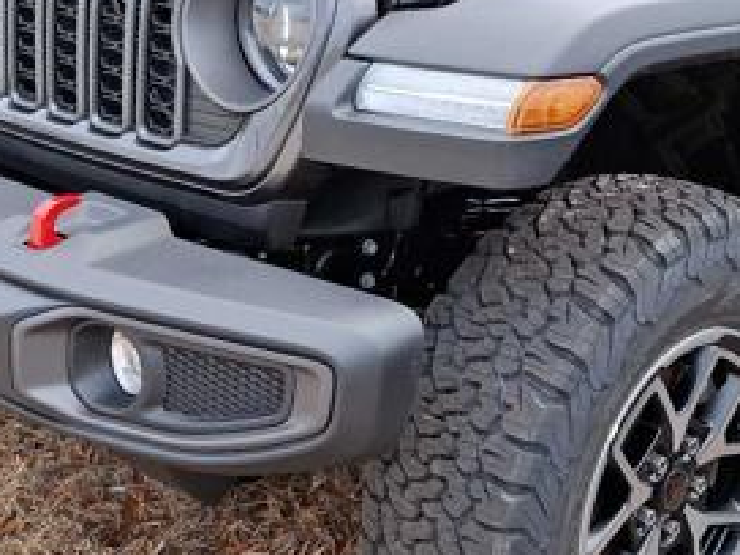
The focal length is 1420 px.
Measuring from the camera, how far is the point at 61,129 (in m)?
2.23

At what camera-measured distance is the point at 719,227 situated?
2051 millimetres

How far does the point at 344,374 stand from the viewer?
67.4 inches

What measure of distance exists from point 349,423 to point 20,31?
1003 millimetres

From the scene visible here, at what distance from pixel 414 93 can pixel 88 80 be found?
0.61 meters

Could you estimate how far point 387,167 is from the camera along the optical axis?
1794 millimetres

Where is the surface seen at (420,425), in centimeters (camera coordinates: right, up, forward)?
(7, -20, 192)

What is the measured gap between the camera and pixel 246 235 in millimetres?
2042

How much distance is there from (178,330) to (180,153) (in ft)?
1.14

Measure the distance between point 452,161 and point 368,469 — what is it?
1.64 feet

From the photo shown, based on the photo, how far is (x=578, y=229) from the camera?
6.54ft

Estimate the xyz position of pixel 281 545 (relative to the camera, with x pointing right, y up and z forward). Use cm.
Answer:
(-16, -50, 273)

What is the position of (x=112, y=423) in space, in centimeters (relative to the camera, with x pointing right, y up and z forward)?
(-33, -19, 189)

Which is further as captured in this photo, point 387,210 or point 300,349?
point 387,210

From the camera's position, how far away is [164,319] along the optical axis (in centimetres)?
180

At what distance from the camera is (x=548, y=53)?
69.9 inches

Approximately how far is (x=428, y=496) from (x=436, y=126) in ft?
1.66

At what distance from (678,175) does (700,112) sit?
0.52 ft

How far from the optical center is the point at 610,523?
6.90 ft
